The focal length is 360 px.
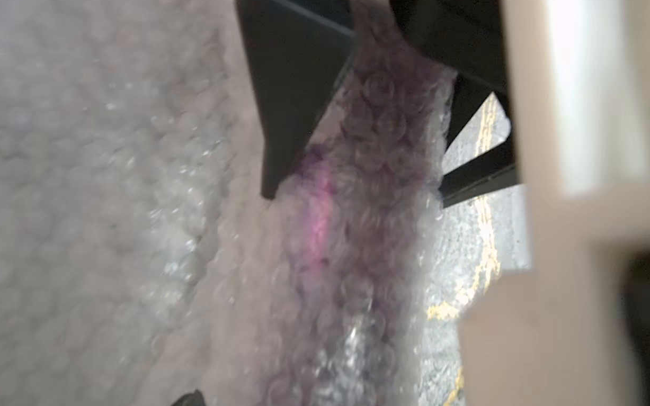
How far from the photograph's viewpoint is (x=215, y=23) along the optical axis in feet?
0.542

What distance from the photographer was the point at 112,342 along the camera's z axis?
15.5 cm

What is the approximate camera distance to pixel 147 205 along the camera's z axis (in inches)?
6.27

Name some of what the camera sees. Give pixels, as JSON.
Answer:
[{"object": "wine bottle", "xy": [320, 219]}]

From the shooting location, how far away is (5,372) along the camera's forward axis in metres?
0.155

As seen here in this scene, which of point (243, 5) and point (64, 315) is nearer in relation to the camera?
point (243, 5)

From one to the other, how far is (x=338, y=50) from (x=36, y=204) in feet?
0.484

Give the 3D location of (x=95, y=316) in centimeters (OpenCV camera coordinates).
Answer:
(-8.9, 4.2, 15.6)

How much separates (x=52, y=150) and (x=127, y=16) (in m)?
0.060

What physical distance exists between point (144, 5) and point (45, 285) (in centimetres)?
11.4

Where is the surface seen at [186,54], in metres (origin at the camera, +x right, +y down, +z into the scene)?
(-0.058, -0.060, 0.164)

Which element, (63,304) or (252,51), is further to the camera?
(63,304)

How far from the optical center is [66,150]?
0.162 m

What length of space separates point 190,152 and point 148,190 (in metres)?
0.022

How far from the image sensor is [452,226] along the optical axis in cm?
15.6

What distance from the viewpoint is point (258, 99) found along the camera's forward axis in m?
0.090

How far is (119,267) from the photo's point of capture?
0.517ft
